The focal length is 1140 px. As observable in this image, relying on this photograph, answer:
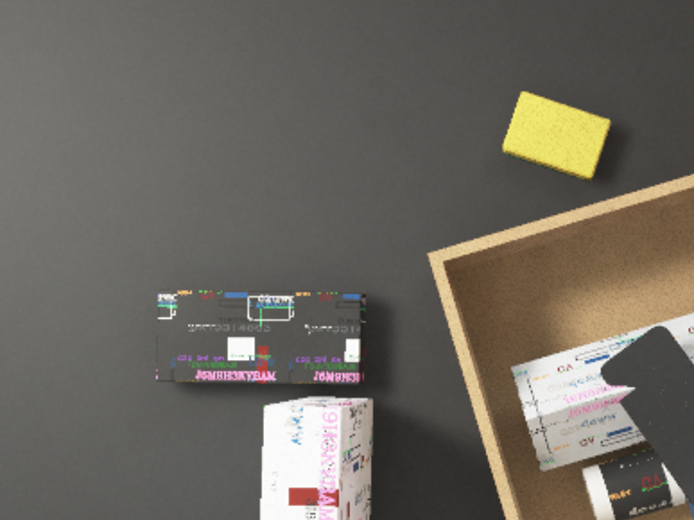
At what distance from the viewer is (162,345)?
3.499ft

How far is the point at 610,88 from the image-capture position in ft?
3.49

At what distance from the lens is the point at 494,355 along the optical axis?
1.05 meters

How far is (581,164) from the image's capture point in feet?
3.40

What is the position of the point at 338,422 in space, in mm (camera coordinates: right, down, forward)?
(-6, 123, 868)

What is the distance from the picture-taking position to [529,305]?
1.05 m

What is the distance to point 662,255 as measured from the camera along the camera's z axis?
3.416 feet

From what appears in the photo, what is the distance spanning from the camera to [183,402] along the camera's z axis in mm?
1096

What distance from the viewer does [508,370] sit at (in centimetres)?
105.2

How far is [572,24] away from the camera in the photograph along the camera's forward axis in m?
1.07
